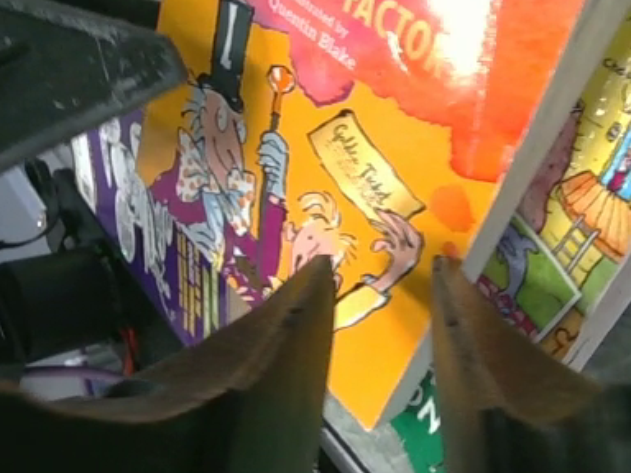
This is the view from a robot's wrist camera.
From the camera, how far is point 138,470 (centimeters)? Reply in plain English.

In camera coordinates, point 138,470 has a depth of 5.3 cm.

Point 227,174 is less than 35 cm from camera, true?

yes

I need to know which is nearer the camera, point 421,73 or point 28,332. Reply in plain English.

When point 421,73 and point 28,332 are compared by distance to the camera, the closer is point 421,73.

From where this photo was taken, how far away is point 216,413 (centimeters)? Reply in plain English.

Point 216,413 appears at a camera distance of 6.7 cm.

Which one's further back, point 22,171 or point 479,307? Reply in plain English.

When point 22,171 and point 479,307 are compared by camera distance, the farther is point 22,171.

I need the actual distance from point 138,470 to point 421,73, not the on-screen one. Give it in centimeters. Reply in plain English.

The Euclidean distance from point 138,470 to point 421,73 measures 9.3 cm.

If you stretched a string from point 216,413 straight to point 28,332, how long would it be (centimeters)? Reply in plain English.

A string stretched from point 216,413 to point 28,332 would measure 35.1 cm.

